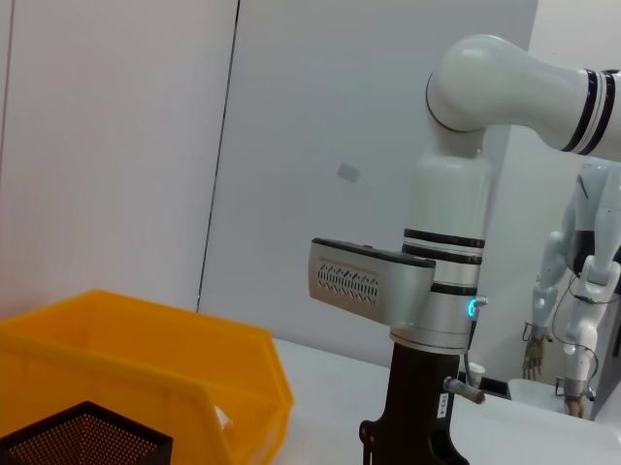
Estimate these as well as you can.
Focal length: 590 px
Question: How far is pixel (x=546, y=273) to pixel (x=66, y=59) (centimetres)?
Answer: 216.6 centimetres.

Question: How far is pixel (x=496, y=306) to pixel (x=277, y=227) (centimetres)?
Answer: 209.9 centimetres.

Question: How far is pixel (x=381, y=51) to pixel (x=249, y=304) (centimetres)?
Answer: 40.8 centimetres.

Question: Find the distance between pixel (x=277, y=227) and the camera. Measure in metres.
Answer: 0.861 metres.

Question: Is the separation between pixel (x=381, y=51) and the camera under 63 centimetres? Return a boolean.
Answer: False

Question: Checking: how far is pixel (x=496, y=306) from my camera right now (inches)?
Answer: 107.0 inches.

